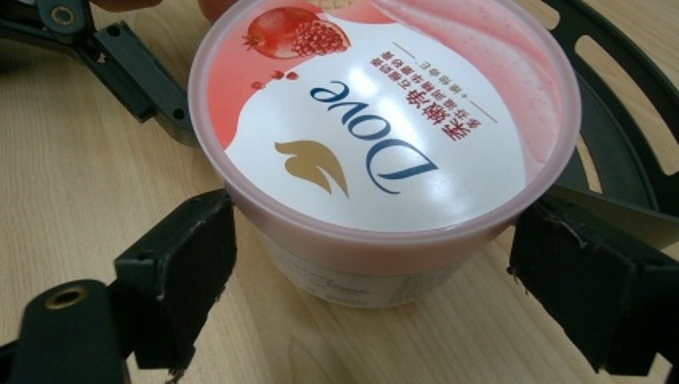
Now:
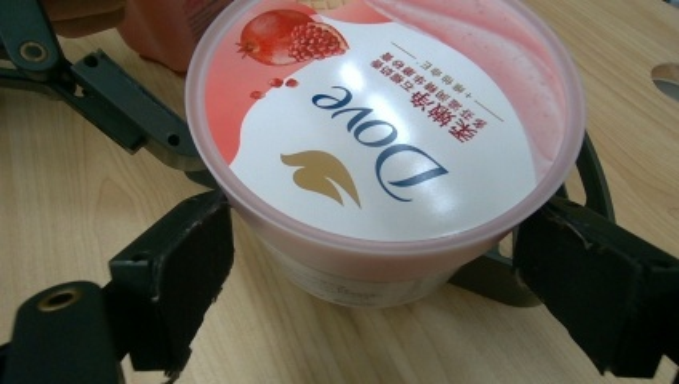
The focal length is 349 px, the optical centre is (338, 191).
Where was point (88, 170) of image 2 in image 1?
hidden
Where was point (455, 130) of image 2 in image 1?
moved
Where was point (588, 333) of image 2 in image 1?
on the gripper
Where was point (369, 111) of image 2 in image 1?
moved
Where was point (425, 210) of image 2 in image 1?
moved
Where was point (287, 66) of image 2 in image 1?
moved
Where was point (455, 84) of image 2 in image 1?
moved
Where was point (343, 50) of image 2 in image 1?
moved
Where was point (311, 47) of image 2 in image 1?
moved
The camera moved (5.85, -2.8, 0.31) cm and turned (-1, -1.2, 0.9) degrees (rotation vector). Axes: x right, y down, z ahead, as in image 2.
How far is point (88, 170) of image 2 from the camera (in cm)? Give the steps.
Same point in image 1: hidden, so can't triangulate
Depth by eye ≈ 20.8 cm
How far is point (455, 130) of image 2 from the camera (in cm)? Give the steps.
Same point in image 1: it moved, so can't triangulate
Depth by eye ≈ 6.9 cm
